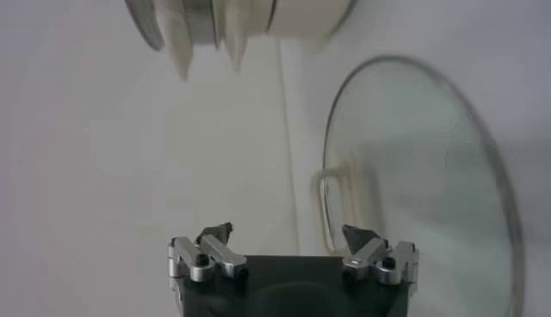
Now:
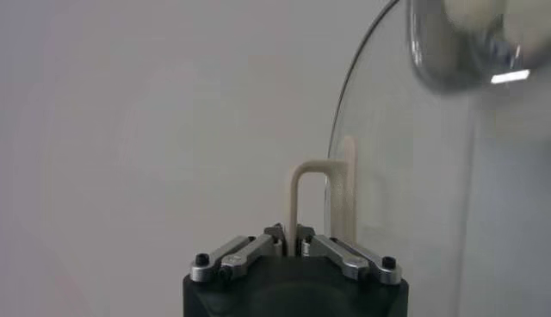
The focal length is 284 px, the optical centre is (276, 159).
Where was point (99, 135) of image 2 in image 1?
out of view
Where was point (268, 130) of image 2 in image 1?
[102, 123]
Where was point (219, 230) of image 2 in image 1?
[68, 227]
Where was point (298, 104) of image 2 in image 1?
[127, 95]
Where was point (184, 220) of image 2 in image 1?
[28, 225]
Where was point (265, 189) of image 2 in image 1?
[109, 178]
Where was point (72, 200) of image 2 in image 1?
out of view
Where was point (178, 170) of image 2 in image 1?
[13, 175]
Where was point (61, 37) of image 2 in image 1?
out of view
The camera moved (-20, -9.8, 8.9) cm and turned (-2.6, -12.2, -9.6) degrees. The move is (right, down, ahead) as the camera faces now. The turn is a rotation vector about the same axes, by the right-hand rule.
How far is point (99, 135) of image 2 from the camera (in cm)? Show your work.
Match in image 1: out of view, so can't triangulate
Estimated depth ≈ 59.2 cm
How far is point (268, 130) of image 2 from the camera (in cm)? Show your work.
Match in image 1: (102, 123)
Lens distortion: small
Without the rotation = (102, 123) rotated by (2.6, 12.2, 9.6) degrees = (184, 93)
Disparity in x = 184 − 268 = -84 px
Pixels from centre = 184 − 276 = -92 px
Depth = (focal length × move right − pixels from centre × move ahead) ÷ disparity = (284 × (-20) − (-92) × 8.9) ÷ (-84) = (-5680 − (-818.8)) ÷ (-84) = -4861.2 ÷ (-84) = 57.9 cm
